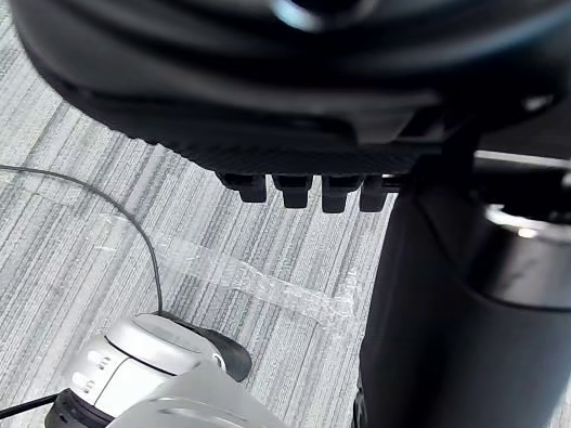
does point (351, 316) sit closer to the lens than point (388, 253) does
no
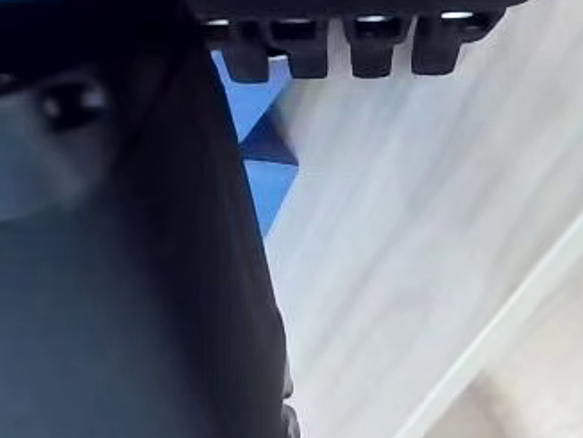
does point (367, 269) sit closer to the lens than point (93, 383) does
no
